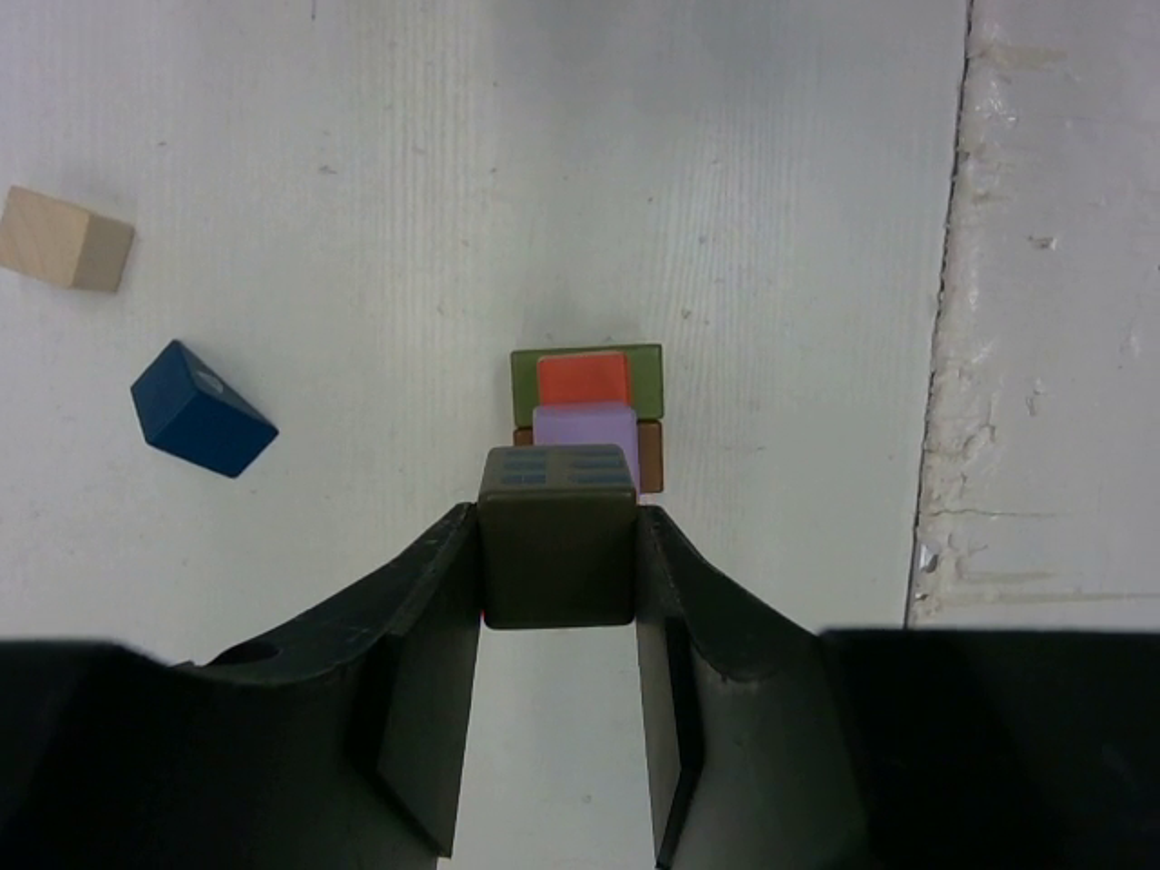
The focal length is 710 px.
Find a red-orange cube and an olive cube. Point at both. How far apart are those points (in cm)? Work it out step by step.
Red-orange cube: at (577, 379), depth: about 23.6 cm
Olive cube: at (557, 506), depth: about 14.0 cm
Gap across the image: about 3.3 cm
Depth gap = 23.6 - 14.0 = 9.6 cm
Total distance = sqrt(gap across the image^2 + depth gap^2) = sqrt(3.3^2 + 9.6^2) = 10.2 cm
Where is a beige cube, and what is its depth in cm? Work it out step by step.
Location: (55, 240)
Edges: (50, 281), (74, 205)
Size in the image = sqrt((74 - 50)^2 + (281 - 205)^2) = 80 px
Physical size: about 2.9 cm
Distance from the camera = focal length * physical size / size in the image = 710 * 2.9 / 80 = 25.7 cm
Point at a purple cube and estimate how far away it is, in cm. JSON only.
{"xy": [609, 421], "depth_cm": 22.4}
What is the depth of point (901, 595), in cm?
33.0
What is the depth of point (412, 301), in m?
0.30
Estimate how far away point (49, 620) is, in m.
0.30
